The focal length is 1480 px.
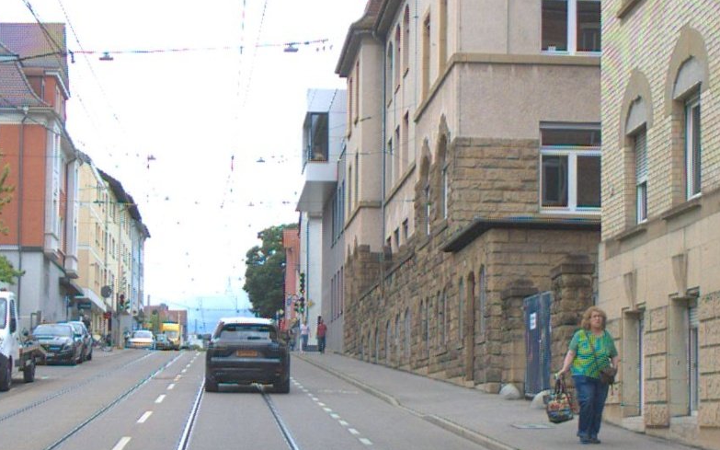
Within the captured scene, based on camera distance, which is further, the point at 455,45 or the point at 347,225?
the point at 347,225

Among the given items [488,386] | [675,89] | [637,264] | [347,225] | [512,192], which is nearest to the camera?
[675,89]

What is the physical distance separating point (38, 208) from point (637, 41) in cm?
5407

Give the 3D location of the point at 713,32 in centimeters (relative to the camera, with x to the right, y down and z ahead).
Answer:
(436, -225, 1886)

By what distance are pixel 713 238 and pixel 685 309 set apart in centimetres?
183

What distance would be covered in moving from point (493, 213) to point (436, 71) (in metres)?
5.91

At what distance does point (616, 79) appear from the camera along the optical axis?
23.4 m

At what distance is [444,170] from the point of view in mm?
42048

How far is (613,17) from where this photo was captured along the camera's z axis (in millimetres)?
23621

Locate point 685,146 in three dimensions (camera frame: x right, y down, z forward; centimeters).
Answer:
(435, -98, 2026)

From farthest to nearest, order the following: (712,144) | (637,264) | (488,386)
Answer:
(488,386) → (637,264) → (712,144)

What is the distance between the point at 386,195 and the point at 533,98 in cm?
2586

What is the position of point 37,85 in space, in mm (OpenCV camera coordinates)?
(-16329, -6743, 75058)

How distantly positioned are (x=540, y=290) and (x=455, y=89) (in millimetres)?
9686

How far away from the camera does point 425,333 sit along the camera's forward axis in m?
43.8

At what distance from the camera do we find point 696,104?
2022 cm

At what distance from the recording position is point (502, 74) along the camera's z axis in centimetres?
3925

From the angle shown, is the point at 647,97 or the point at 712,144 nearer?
the point at 712,144

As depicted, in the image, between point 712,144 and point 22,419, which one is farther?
point 22,419

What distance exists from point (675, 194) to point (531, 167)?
1886 cm

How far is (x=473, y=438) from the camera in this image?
840 inches

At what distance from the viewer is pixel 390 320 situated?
54.0 metres

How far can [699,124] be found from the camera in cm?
2032
